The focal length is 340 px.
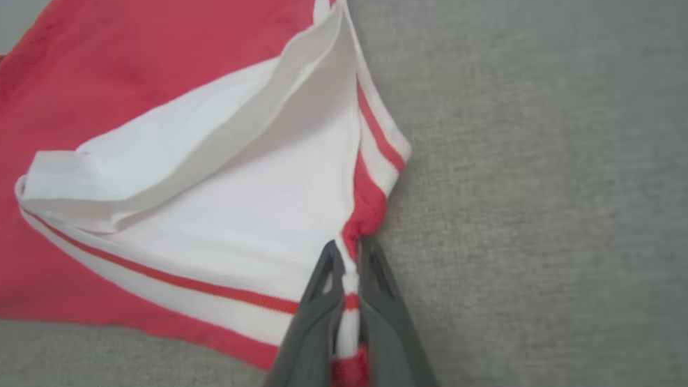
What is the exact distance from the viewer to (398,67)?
13.4cm

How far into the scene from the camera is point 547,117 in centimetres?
10.5

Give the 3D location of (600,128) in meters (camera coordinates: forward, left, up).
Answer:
(0.098, -0.073, 0.019)

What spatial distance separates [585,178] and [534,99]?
3.1 centimetres

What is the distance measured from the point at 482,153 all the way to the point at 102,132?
0.185 m

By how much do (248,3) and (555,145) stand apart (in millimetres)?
166

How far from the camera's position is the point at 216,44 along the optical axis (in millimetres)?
183

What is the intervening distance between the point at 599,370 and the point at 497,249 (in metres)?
0.035

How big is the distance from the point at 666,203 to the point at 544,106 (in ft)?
0.138

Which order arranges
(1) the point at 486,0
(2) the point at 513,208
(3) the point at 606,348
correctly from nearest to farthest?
(3) the point at 606,348
(2) the point at 513,208
(1) the point at 486,0

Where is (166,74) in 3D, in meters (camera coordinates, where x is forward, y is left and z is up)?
(0.184, 0.093, 0.062)

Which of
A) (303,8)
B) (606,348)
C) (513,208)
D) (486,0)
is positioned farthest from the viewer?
(303,8)

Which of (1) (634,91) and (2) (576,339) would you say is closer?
(2) (576,339)

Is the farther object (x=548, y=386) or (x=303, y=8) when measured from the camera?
(x=303, y=8)

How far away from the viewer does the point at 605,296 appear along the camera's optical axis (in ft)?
0.257

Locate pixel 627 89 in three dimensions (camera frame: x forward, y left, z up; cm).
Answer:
(10.1, -8.4, 3.1)

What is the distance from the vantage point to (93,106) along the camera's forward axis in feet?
0.627

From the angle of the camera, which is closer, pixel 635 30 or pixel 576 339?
pixel 576 339

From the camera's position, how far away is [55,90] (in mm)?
206

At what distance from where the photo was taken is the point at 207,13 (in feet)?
0.629

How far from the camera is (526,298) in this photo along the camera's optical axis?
8.5cm

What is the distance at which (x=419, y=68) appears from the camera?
0.131 m

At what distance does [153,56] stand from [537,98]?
0.618 feet
